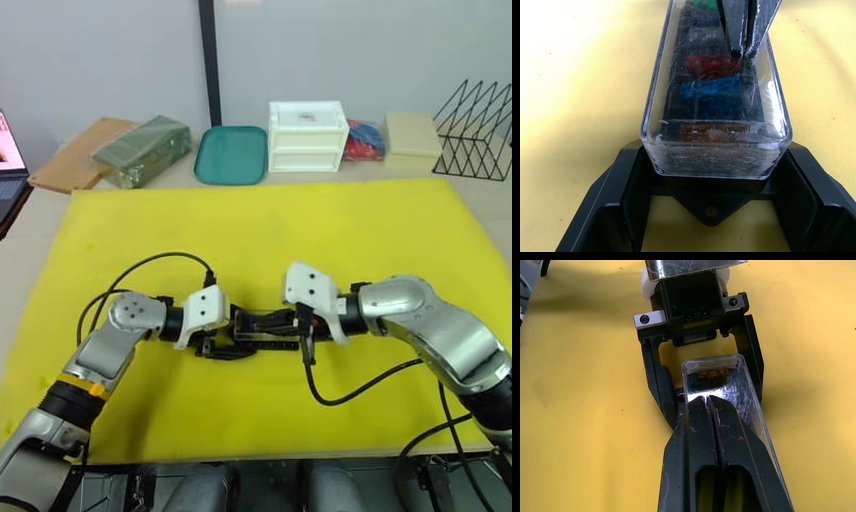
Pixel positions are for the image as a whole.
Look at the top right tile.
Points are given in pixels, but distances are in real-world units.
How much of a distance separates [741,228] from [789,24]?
0.452ft

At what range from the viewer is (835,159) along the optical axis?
8.7 cm

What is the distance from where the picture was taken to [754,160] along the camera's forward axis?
0.060 m

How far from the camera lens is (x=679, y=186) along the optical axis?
0.073 metres

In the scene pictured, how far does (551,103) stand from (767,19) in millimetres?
119

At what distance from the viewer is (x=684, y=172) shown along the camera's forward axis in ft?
0.219

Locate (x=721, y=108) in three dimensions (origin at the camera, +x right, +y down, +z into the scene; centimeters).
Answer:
(1.0, -0.5, 6.2)

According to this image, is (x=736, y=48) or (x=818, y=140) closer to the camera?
(x=736, y=48)

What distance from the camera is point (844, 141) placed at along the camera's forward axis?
3.62 inches

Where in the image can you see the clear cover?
(713,142)

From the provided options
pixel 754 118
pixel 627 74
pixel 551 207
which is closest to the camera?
pixel 754 118

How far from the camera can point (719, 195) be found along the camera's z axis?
74 mm

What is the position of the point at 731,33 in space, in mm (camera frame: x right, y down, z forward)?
(14, -29, 67)

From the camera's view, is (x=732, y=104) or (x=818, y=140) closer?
(x=732, y=104)

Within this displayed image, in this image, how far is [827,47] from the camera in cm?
12.8

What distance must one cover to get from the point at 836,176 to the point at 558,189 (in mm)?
118

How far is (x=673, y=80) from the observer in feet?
0.225

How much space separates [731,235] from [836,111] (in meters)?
0.078
